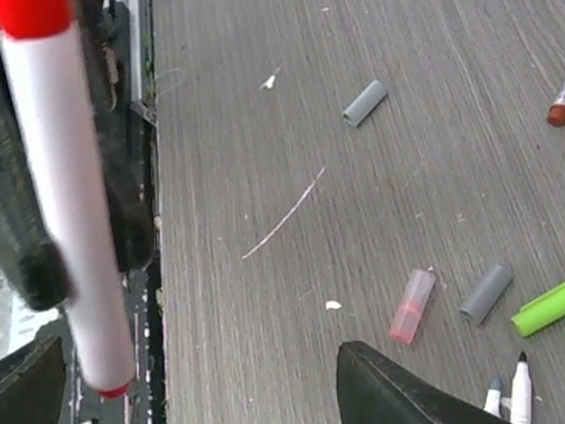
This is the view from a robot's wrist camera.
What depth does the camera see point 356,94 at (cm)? 42.4 centimeters
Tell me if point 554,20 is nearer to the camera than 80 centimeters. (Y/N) Y
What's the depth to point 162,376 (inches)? 15.0 inches
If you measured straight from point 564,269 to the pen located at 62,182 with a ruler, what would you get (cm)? 29.1 centimeters
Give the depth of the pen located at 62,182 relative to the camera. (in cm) 8.2 centimeters
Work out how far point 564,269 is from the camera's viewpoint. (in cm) 31.6 centimeters
